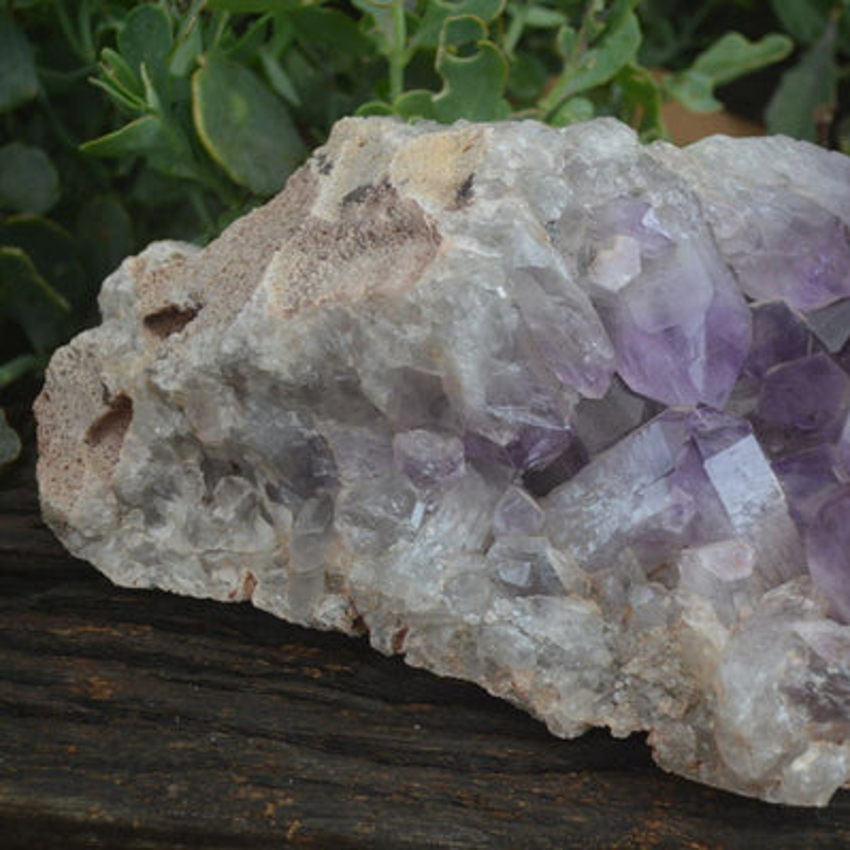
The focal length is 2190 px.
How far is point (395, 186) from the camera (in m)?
0.555
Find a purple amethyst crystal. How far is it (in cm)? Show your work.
Pixel: (665, 305)
Edge pixels: (606, 205), (718, 403)
Size in pixels = √((718 - 606)² + (403 - 205)²) = 227 px
Actual size ≈ 5.7 cm
Depth = focal length · actual size / size in pixels = 2190 · 5.7 / 227 = 55.0 cm
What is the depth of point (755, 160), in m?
0.580
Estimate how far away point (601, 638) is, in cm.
53.5
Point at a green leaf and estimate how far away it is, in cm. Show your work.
Pixel: (246, 126)
Edge pixels: (207, 58), (282, 184)
Size in pixels = √((282 - 207)² + (184 - 58)²) = 147 px
Actual size ≈ 4.3 cm
Depth = focal length · actual size / size in pixels = 2190 · 4.3 / 147 = 64.1 cm
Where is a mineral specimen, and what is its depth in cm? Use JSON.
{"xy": [599, 435], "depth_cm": 55.5}
